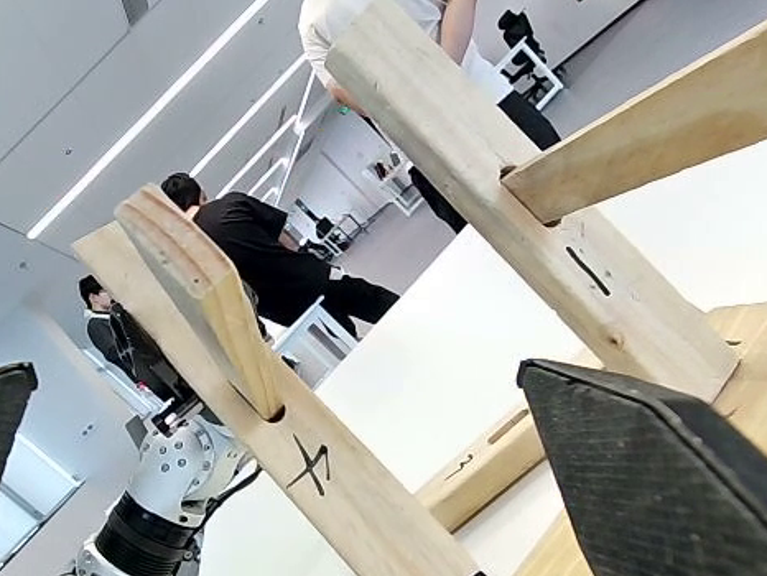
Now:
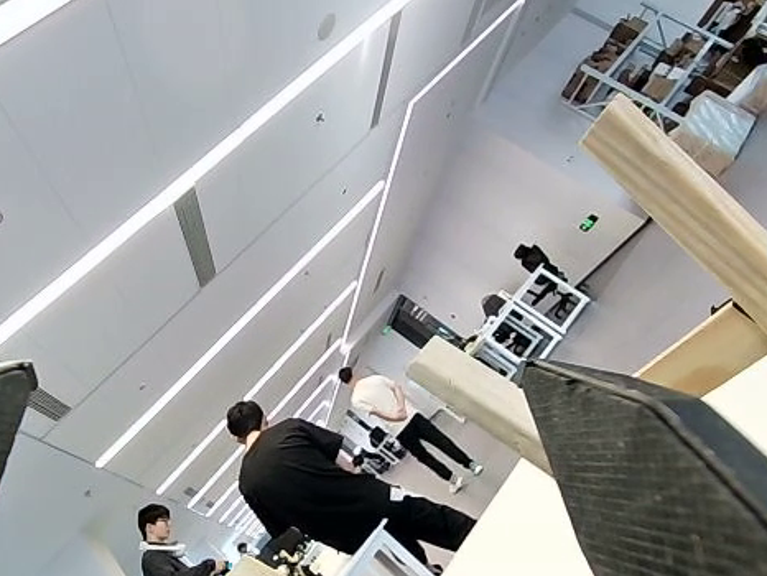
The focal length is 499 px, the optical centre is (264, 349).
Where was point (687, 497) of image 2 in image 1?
on the gripper
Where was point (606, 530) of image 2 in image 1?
on the gripper
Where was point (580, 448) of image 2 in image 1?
on the gripper
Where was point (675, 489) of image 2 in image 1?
on the gripper
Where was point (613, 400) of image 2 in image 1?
on the gripper
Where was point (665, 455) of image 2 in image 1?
on the gripper
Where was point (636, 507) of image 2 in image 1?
on the gripper
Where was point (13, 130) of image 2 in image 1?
out of view
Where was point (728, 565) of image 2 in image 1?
on the gripper
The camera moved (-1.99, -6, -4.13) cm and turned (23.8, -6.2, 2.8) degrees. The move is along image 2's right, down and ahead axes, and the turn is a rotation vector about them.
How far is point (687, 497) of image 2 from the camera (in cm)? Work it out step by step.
Match in image 1: it moves with the camera, so can't triangulate
Depth by eye ≈ 5.9 cm
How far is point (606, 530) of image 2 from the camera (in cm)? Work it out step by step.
Match in image 1: it moves with the camera, so can't triangulate
Depth by eye ≈ 7.4 cm
